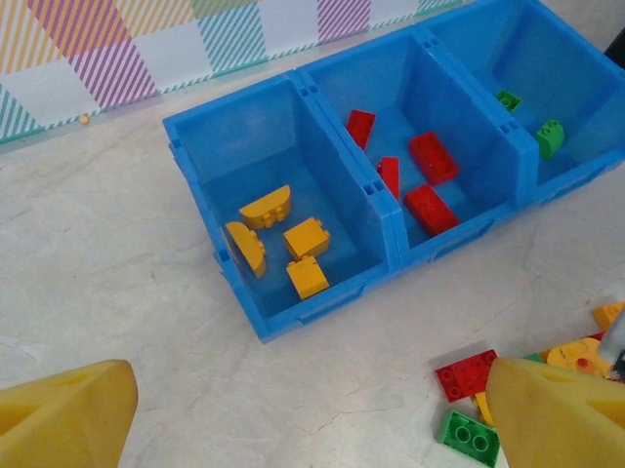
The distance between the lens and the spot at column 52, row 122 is 55.6 centimeters.
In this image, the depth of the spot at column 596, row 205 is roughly 45.8 centimeters.
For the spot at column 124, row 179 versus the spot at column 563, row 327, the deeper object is the spot at column 124, row 179.
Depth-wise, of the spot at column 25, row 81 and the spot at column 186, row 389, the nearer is the spot at column 186, row 389.
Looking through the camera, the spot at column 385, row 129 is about 51.3 centimeters away.
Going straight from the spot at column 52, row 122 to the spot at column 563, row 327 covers 71.3 centimeters.
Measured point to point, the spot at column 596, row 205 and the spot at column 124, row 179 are 59.0 centimeters apart.
